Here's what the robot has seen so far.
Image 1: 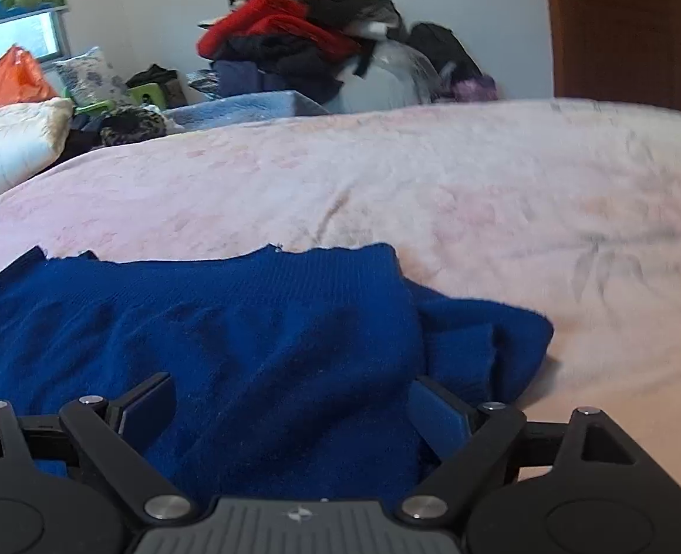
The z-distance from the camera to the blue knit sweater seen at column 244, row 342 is 8.2 inches.
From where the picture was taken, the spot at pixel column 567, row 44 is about 68.6 inches away.
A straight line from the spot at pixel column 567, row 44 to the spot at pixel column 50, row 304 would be 91.5 inches long.
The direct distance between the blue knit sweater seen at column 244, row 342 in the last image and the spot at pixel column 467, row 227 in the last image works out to 7.0 inches.
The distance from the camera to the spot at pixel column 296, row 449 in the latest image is 5.8 inches.
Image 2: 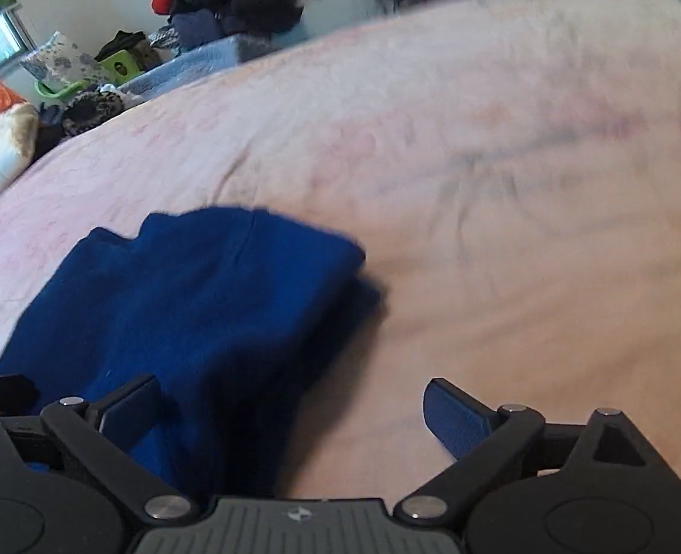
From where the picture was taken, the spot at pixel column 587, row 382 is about 5.6 inches away.
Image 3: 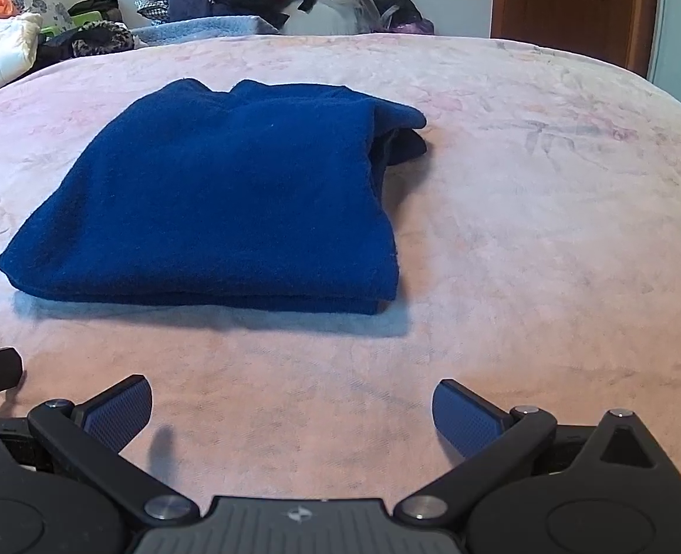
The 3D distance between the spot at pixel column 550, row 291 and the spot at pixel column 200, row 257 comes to 6.6 inches.
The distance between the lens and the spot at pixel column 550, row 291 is 7.9 inches.
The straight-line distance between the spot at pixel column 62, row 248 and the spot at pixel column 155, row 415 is 4.3 inches.
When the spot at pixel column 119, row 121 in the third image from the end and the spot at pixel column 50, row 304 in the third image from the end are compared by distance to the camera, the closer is the spot at pixel column 50, row 304 in the third image from the end.
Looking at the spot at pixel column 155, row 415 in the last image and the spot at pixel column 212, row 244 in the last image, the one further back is the spot at pixel column 212, row 244 in the last image.
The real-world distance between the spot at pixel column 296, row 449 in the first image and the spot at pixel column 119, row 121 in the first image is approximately 34.5 inches.
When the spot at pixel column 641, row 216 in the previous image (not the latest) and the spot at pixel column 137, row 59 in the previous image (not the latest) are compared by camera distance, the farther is the spot at pixel column 137, row 59 in the previous image (not the latest).
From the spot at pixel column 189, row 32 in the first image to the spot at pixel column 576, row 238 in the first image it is 109.8 inches.
